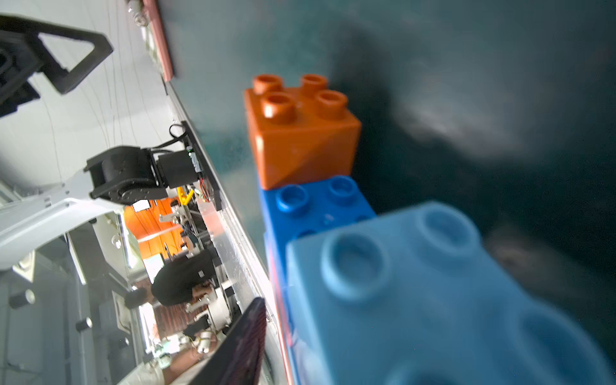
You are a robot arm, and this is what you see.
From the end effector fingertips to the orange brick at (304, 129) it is 74 millimeters.
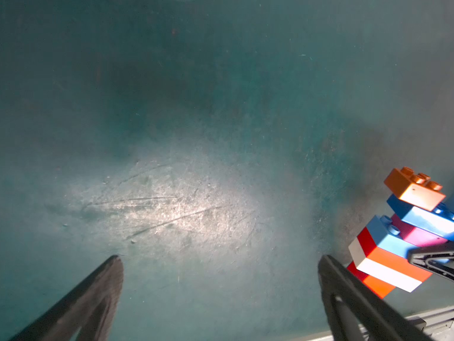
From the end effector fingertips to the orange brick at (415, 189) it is 189 millimeters.
